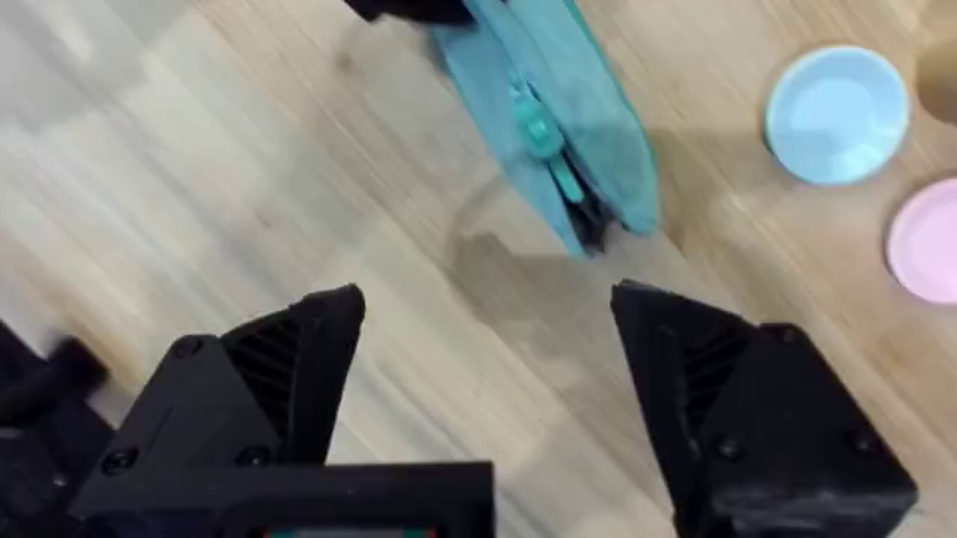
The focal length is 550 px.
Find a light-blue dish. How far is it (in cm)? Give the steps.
Pixel: (839, 105)
Opposite edges: (766, 115), (908, 115)
Size in the image = 908 - 766 = 142 px
True size ~ 8.0 cm
Depth = focal length * true size / size in the image = 550 * 8.0 / 142 = 31.0 cm
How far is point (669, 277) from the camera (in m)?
0.377
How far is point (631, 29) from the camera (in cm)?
34.5
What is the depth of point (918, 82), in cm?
32.9
